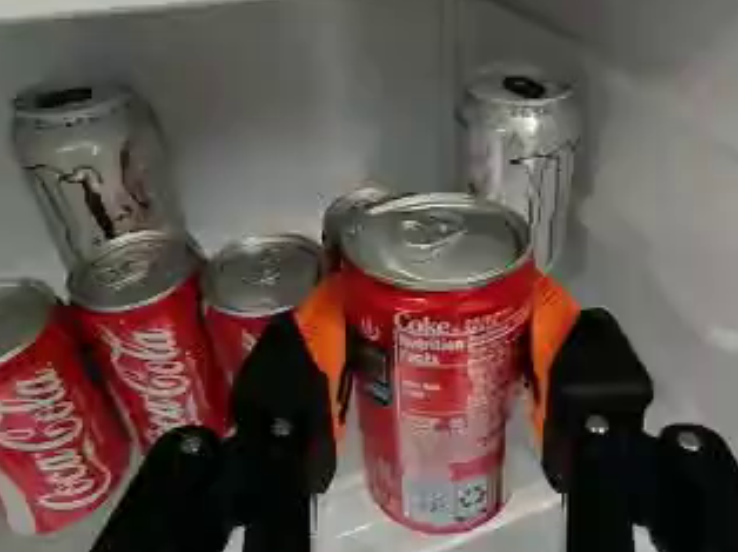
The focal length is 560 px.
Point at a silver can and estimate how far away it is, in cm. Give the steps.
Pixel: (518, 113)
Opposite edges: (464, 169), (572, 169)
Size in pixels = 572 - 464 = 108 px
Actual size ≈ 5.4 cm
Depth = focal length · actual size / size in pixels = 560 · 5.4 / 108 = 28.0 cm
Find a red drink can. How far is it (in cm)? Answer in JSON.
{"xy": [137, 297], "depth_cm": 23.0}
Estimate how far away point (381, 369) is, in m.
0.160
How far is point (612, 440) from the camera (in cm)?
12.4
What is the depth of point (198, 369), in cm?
25.3
